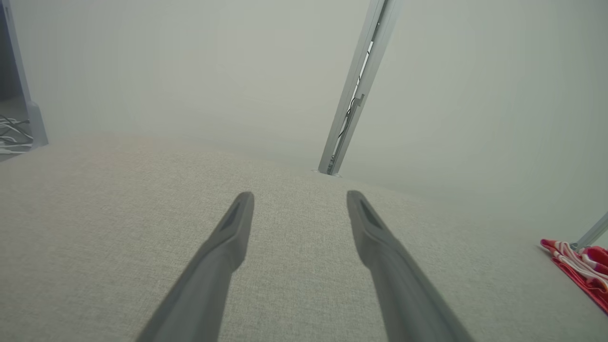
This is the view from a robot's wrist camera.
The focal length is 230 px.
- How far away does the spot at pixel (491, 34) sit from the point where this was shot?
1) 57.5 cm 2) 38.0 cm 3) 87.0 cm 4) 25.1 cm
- 1) 57.5 cm
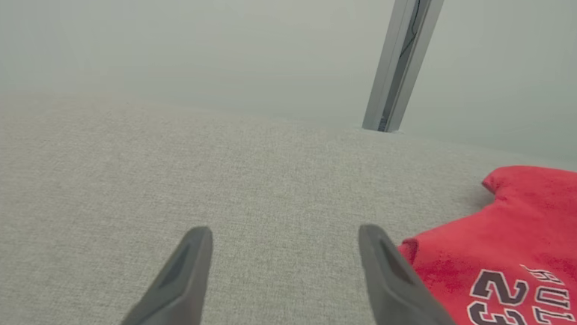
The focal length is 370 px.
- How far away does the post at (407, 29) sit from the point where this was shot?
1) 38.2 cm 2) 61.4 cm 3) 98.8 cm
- 2) 61.4 cm
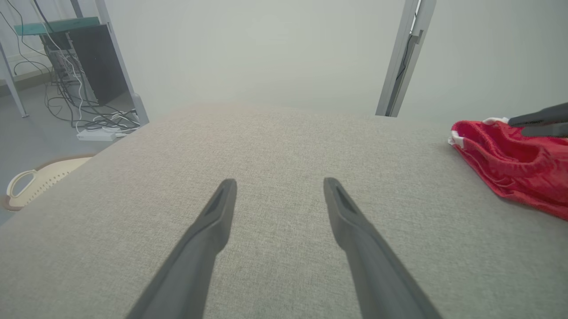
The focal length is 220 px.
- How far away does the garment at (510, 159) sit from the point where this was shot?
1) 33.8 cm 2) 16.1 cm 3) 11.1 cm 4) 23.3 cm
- 4) 23.3 cm
